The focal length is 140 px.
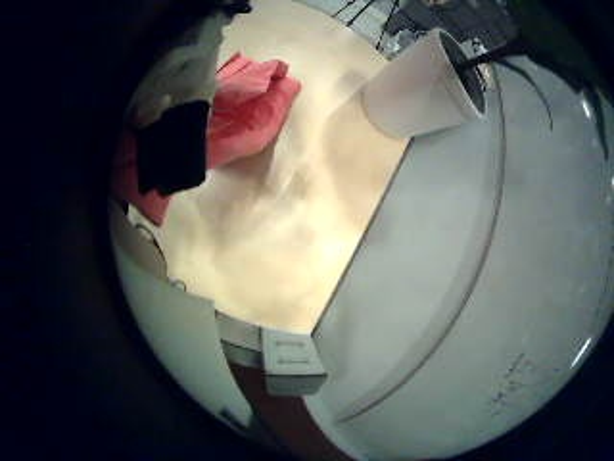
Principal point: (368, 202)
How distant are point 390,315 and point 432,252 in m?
0.386

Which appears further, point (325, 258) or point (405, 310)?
point (405, 310)

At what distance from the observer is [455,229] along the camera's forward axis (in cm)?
59.3

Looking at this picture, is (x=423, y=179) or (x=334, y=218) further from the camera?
(x=423, y=179)

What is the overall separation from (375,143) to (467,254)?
56.0cm

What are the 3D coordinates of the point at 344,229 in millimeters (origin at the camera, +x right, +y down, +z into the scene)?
(-52, 57, 304)

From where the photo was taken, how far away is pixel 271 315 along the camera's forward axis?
0.227 metres

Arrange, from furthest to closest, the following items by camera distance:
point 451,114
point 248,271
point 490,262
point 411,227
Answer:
point 411,227
point 490,262
point 248,271
point 451,114

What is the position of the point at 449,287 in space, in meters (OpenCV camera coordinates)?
(0.336, 0.347, 0.491)

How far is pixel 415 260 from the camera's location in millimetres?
670

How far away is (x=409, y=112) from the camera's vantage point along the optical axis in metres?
0.222

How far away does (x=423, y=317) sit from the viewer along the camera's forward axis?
0.496 metres

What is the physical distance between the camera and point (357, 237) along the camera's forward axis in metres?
0.323

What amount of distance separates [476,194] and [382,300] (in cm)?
71.8

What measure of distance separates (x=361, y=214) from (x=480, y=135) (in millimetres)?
912

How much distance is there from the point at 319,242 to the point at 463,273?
0.561m

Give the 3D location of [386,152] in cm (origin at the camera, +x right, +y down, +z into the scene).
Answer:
(4.5, -12.3, 34.0)

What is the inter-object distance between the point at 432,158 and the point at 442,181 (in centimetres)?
23.3

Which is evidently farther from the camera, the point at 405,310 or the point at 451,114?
the point at 405,310

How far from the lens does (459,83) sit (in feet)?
0.432

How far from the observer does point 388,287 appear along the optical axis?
699 millimetres

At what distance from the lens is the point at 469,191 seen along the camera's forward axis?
623 millimetres

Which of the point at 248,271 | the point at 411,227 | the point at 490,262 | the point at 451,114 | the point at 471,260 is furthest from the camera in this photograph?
the point at 411,227
